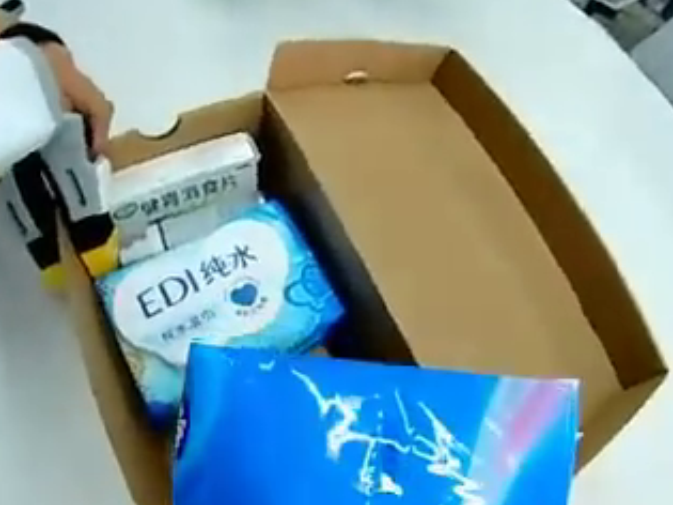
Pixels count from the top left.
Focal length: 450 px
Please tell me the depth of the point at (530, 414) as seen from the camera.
Estimated at 0.081 m.
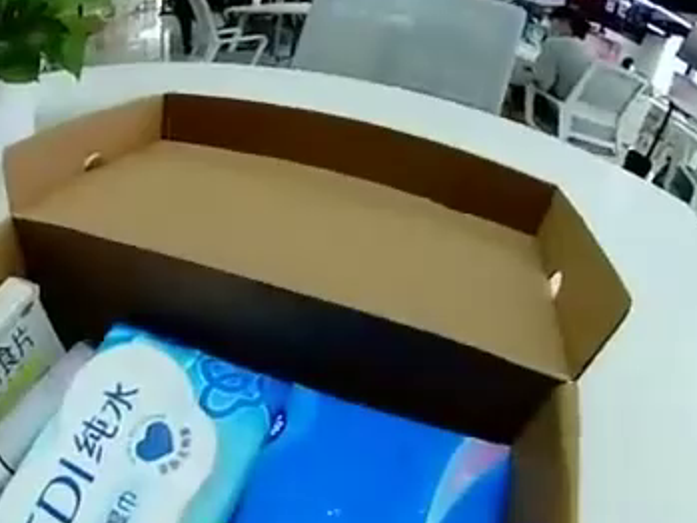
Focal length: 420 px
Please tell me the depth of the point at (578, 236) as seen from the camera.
Estimated at 0.194 m.
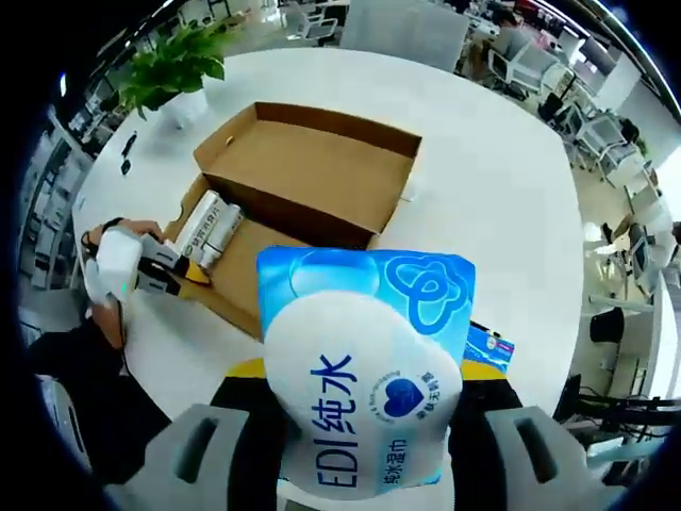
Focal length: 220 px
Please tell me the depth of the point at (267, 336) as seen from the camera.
Estimated at 0.071 m.
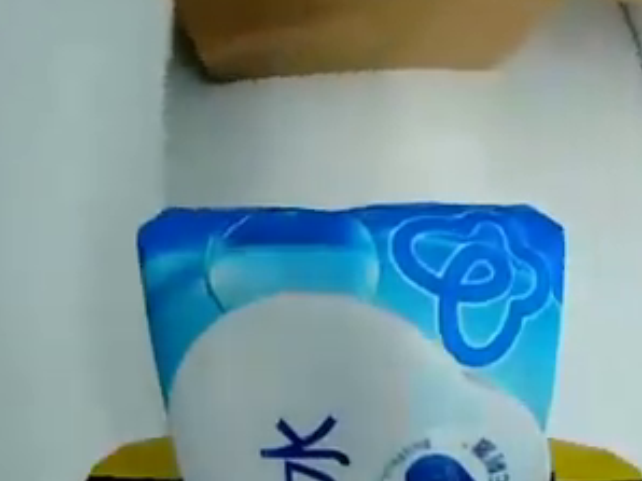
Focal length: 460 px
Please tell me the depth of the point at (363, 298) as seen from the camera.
Estimated at 0.072 m.
